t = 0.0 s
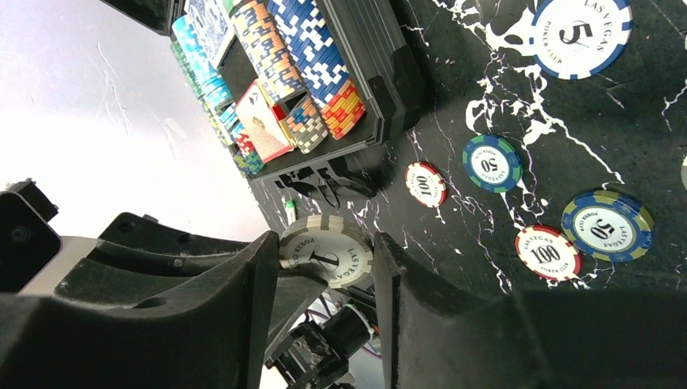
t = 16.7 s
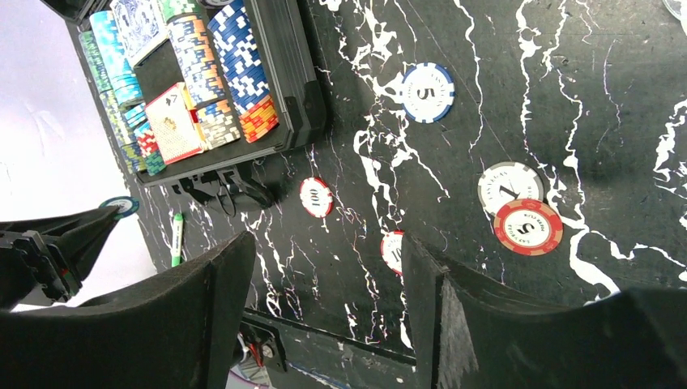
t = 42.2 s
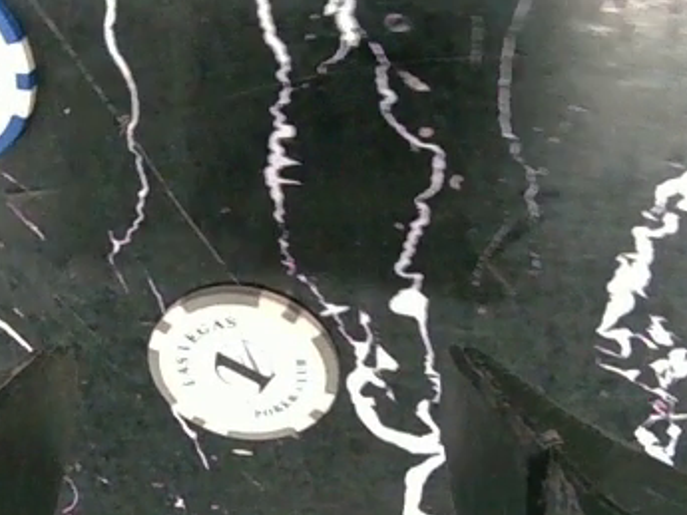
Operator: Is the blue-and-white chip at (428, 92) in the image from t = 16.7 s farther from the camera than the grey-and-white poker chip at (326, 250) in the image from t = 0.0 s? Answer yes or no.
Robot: yes
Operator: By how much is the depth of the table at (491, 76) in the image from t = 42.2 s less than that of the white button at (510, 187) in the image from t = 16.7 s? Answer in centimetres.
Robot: 8.3
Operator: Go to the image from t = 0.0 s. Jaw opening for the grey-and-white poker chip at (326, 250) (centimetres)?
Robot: 2.7
